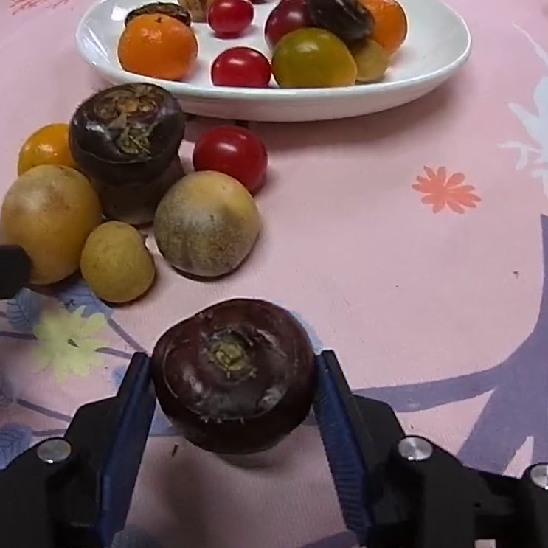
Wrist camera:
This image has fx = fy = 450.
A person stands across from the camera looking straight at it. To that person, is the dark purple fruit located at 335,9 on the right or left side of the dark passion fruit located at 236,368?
Left.
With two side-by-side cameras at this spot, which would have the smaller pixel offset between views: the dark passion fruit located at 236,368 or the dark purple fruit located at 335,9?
The dark purple fruit.
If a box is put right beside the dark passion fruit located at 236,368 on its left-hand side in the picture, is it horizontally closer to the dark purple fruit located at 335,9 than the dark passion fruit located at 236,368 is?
No.
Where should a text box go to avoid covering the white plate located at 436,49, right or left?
Left.
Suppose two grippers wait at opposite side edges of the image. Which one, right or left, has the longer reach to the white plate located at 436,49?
Left.
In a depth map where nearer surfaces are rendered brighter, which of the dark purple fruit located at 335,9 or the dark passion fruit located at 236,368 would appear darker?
The dark purple fruit.
